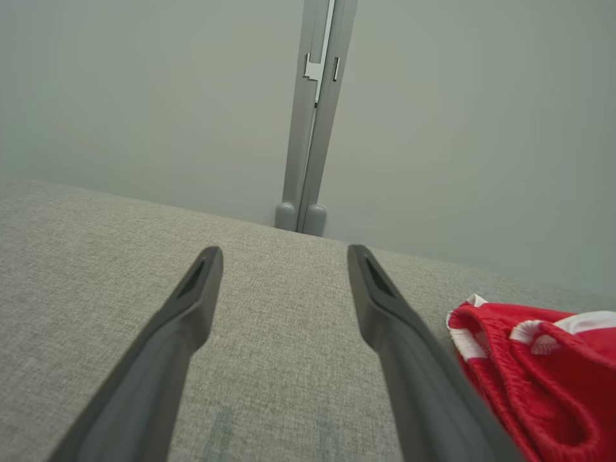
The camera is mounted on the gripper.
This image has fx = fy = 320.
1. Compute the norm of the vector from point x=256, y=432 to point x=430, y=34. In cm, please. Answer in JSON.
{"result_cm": 49.9}
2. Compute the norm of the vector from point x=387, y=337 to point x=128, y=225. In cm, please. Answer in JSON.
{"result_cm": 24.1}
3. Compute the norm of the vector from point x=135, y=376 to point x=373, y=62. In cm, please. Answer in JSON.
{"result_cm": 50.7}
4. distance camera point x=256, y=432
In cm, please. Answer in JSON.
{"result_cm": 13.4}
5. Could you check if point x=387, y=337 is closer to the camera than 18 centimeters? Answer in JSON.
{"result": true}
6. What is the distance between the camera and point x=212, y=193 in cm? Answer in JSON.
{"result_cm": 60.1}
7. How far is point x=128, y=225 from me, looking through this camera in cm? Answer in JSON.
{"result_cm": 24.9}
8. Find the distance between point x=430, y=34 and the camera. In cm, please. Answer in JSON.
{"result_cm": 43.5}
